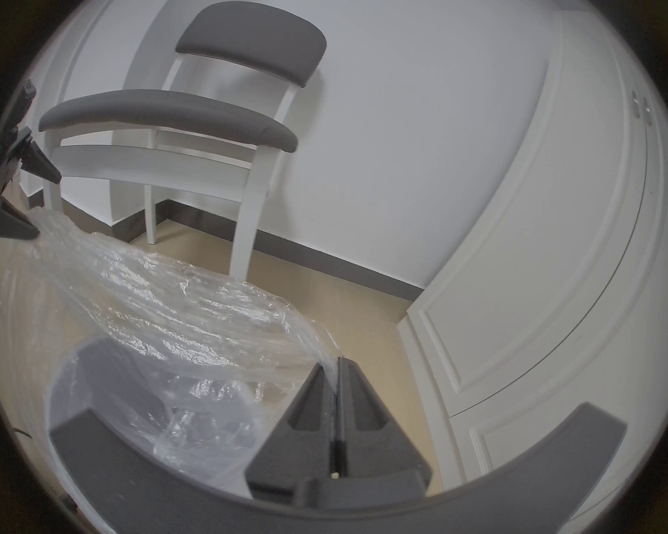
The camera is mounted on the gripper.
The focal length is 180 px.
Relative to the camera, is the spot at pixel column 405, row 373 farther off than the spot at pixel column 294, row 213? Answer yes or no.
no
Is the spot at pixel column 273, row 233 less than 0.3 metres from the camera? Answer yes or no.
no
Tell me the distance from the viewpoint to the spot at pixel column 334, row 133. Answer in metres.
Close to 0.49 metres.
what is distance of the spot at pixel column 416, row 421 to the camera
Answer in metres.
0.38 metres from the camera.
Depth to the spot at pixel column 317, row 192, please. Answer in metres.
About 0.60 metres.
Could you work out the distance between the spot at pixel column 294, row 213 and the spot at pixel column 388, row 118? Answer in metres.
About 0.46 metres apart.
